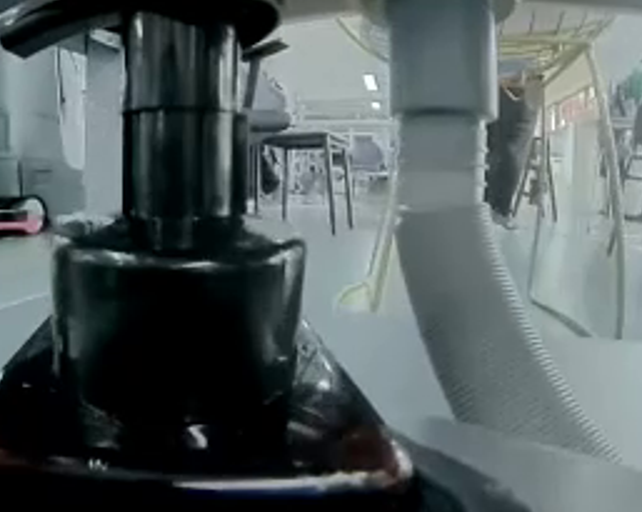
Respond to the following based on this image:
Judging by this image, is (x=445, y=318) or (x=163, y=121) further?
(x=445, y=318)

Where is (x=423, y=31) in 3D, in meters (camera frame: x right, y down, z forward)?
(0.040, -0.076, 0.125)

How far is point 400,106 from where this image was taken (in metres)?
0.139

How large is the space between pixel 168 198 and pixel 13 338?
0.691ft

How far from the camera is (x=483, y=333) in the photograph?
5.00 inches

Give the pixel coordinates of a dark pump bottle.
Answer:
[168, 258]

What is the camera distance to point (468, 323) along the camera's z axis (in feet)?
0.424

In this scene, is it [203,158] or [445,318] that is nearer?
[203,158]

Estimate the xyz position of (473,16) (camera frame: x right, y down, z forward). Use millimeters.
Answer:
(58, -80, 122)

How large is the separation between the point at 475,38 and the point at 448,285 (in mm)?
84

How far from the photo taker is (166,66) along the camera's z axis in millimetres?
72

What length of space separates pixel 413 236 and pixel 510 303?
1.56 inches

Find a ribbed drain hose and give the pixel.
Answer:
(493,258)

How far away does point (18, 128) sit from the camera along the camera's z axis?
37.47 inches

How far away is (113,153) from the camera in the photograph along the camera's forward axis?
1.152ft

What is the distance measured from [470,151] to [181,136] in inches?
4.03

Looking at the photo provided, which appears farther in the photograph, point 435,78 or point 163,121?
point 435,78

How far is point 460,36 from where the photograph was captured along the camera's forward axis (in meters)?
0.123

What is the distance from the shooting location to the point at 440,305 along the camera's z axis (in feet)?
0.443
